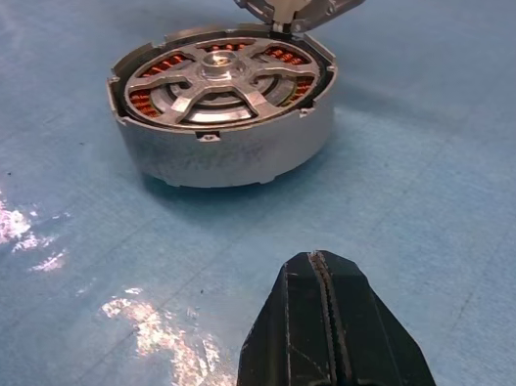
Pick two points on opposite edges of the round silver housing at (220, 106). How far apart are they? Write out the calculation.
True size ~ 8.0 cm
Edge pixels: (114, 116), (330, 97)
Apparent size = sqrt((330 - 114)**2 + (116 - 97)**2) = 217 px
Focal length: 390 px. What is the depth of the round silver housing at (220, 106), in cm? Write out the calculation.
Depth = focal length * true size / apparent size = 390 * 8.0 / 217 = 14.4 cm
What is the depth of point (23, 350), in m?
0.12
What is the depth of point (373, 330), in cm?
6.6
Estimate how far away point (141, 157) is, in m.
0.15
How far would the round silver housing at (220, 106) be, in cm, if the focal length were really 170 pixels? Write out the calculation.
Depth = focal length * true size / apparent size = 170 * 8.0 / 217 = 6.3 cm
